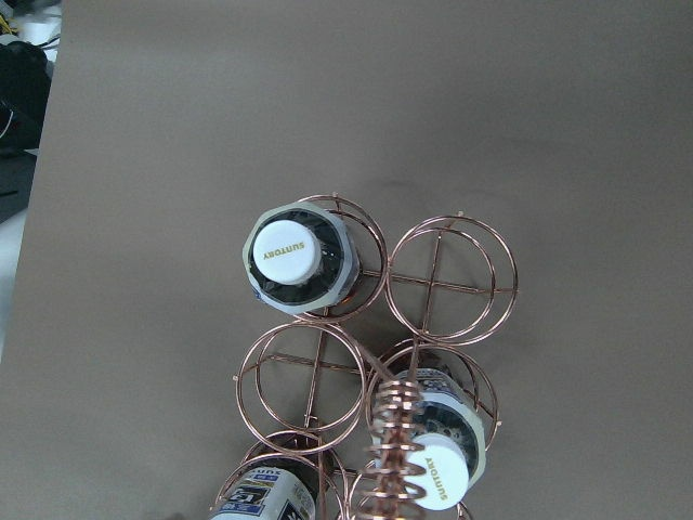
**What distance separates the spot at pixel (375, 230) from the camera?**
45.4 centimetres.

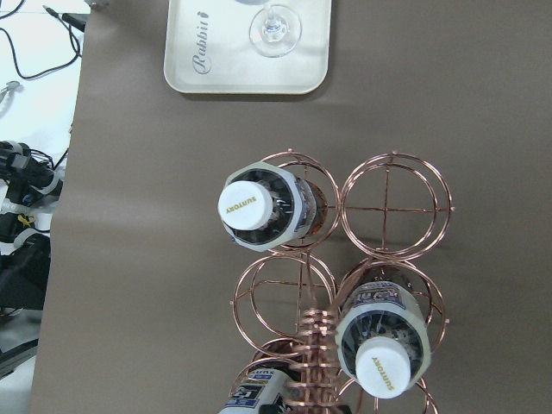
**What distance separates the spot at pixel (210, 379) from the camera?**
52.9 centimetres.

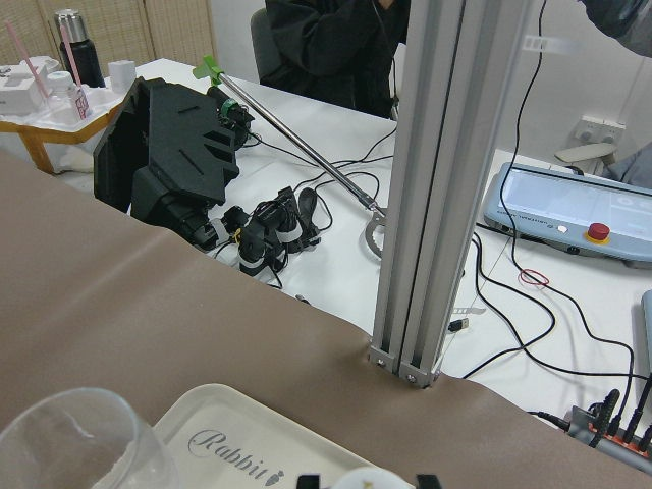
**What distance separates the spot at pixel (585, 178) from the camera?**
88.9 centimetres.

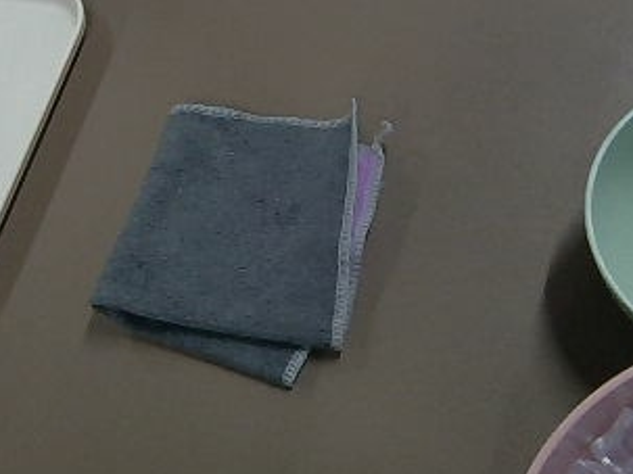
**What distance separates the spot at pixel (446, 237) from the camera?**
48.0 centimetres.

